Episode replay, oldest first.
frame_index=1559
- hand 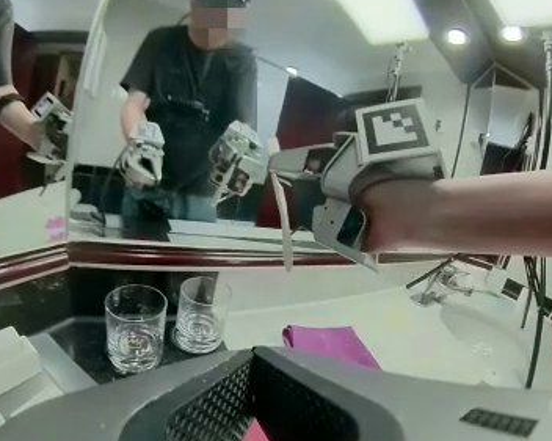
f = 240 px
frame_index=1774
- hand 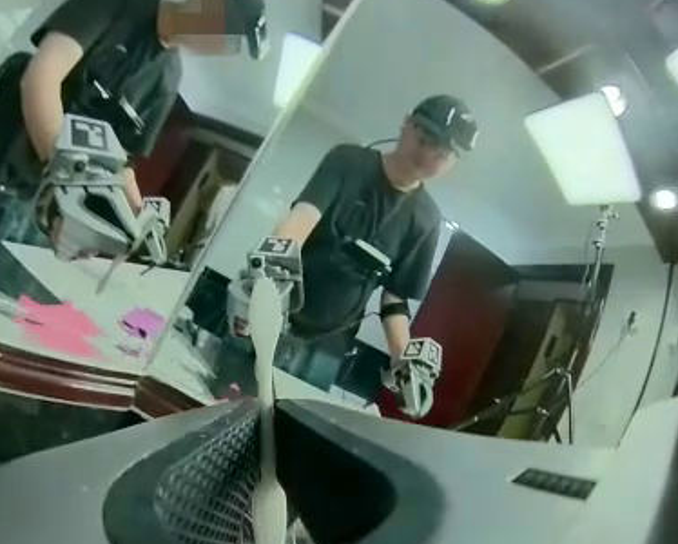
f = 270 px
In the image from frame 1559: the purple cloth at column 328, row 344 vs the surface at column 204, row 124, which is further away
surface at column 204, row 124
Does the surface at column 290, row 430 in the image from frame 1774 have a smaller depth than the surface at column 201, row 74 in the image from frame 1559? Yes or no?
yes
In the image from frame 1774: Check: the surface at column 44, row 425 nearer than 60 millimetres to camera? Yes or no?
no
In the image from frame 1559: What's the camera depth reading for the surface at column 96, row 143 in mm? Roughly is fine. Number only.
1287
